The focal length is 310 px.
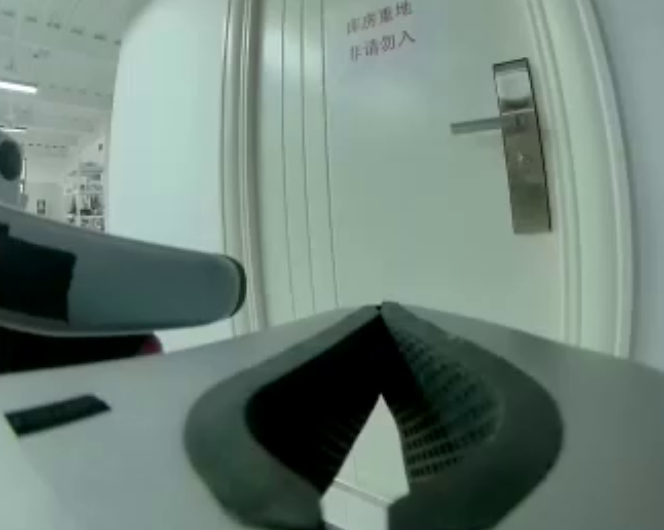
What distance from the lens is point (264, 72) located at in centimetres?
87.1

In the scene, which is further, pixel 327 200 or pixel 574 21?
pixel 327 200

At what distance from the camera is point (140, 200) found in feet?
4.786

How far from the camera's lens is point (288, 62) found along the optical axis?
80.0 cm

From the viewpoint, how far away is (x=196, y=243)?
45.08 inches

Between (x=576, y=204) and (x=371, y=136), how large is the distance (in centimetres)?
46.5

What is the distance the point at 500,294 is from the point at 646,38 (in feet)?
1.829

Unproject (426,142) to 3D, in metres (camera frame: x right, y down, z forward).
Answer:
(0.198, -0.252, 0.598)

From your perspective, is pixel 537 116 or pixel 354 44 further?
pixel 354 44

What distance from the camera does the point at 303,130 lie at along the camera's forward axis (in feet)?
2.634

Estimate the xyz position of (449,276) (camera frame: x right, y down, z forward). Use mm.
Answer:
(238, 31, 627)

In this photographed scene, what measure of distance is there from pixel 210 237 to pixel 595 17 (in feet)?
3.978

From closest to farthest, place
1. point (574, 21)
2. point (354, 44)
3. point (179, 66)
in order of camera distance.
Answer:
1. point (574, 21)
2. point (354, 44)
3. point (179, 66)

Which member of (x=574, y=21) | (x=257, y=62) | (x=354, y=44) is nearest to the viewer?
(x=574, y=21)

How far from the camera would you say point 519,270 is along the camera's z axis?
0.535 metres

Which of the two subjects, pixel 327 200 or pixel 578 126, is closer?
pixel 578 126

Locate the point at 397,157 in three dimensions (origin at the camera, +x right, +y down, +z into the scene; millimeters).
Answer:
(144, -234, 646)

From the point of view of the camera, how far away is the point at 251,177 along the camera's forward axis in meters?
0.945

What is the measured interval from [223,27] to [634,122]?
1.306 m

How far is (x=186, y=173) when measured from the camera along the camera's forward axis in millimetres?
1147

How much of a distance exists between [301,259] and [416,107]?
50.4cm

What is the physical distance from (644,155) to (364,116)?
0.592m

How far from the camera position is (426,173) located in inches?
24.12
